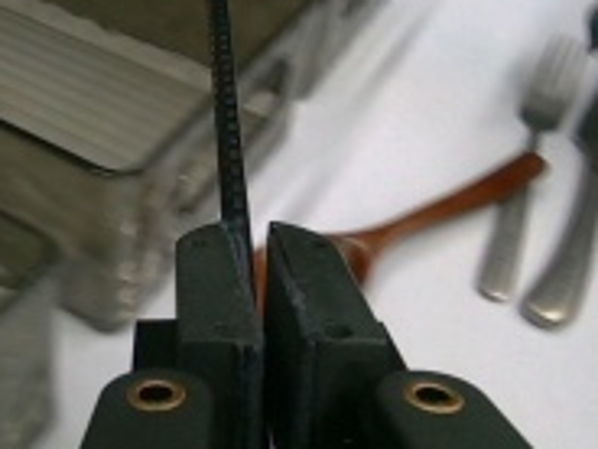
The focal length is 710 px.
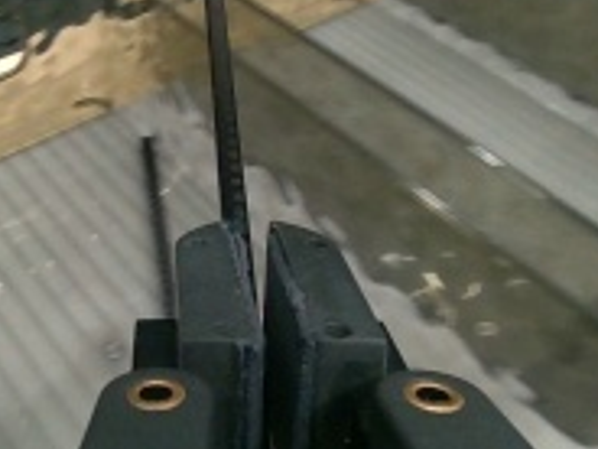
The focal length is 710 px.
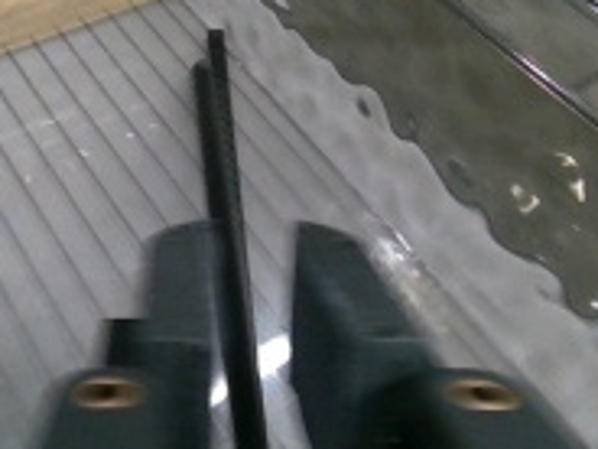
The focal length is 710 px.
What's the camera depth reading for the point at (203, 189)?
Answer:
219 mm
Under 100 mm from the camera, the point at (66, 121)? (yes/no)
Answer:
no
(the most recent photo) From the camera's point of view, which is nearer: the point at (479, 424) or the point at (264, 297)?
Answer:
the point at (479, 424)
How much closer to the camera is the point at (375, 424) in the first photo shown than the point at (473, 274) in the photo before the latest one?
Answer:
138 mm
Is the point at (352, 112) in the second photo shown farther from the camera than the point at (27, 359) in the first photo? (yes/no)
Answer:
yes
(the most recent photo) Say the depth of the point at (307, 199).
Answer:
224 mm
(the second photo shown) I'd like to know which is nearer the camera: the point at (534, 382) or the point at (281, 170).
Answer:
the point at (534, 382)
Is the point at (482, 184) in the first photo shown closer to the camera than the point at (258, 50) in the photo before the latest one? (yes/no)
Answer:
no
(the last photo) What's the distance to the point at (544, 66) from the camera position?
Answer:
193 mm
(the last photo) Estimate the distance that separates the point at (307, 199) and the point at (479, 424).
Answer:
159 mm
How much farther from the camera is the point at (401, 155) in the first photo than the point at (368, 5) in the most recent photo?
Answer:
164 mm
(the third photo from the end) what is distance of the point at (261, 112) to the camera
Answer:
295 mm
